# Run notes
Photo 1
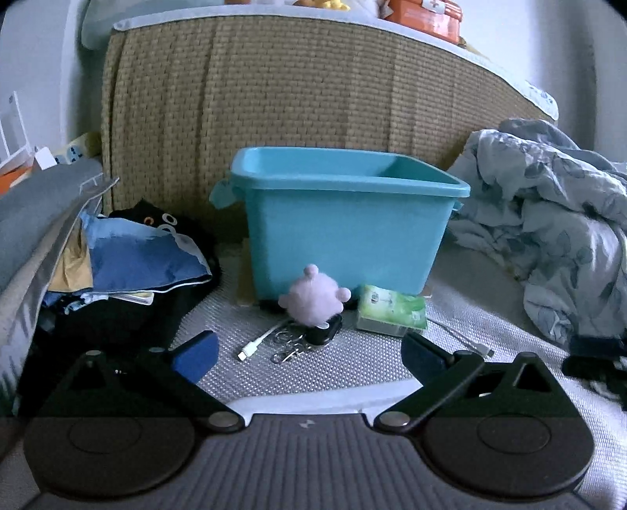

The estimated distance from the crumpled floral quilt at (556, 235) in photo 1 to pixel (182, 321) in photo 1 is 49.3 centimetres.
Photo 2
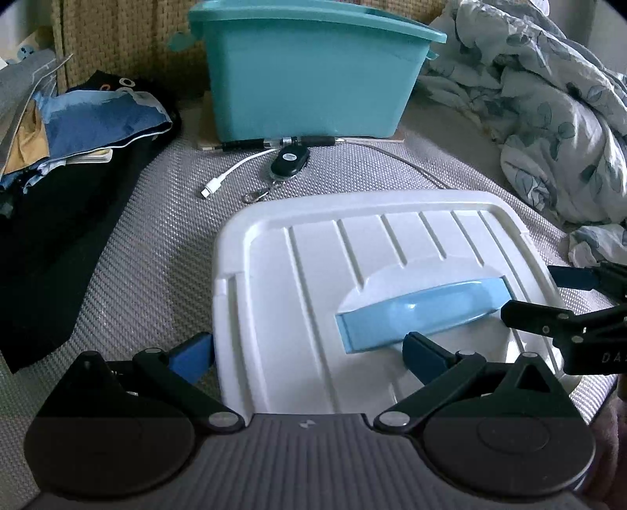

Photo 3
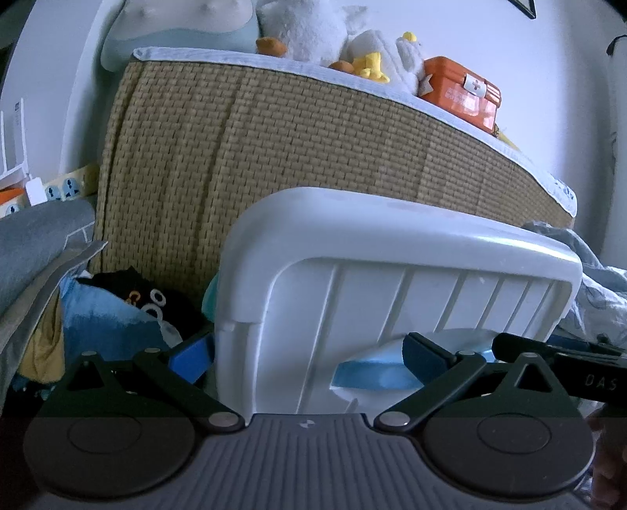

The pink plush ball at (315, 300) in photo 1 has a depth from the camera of 26.2 centimetres.
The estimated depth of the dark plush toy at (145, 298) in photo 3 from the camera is 33.2 centimetres.
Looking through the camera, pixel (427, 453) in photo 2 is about 4.7 centimetres away.
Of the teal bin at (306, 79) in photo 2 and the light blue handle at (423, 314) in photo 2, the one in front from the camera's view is the light blue handle.
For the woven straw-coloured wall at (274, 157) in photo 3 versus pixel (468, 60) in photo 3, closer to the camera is the woven straw-coloured wall at (274, 157) in photo 3.
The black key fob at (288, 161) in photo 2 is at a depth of 26.3 centimetres.
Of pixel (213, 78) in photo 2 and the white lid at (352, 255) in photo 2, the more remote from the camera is pixel (213, 78) in photo 2.
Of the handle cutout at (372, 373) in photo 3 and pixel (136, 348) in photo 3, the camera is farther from pixel (136, 348) in photo 3.
